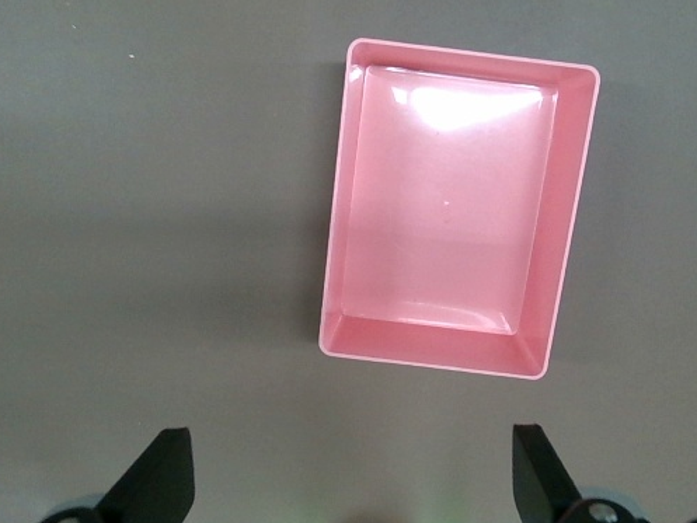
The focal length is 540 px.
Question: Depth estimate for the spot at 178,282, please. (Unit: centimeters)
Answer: about 68.0 centimeters

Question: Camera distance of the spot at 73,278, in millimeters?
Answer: about 692 millimeters

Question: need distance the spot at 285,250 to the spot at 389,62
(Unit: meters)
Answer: about 0.248 meters

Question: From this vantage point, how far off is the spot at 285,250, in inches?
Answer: about 25.9 inches

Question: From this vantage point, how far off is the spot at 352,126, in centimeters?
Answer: about 58.1 centimeters

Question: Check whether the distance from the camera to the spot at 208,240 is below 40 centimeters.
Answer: nope

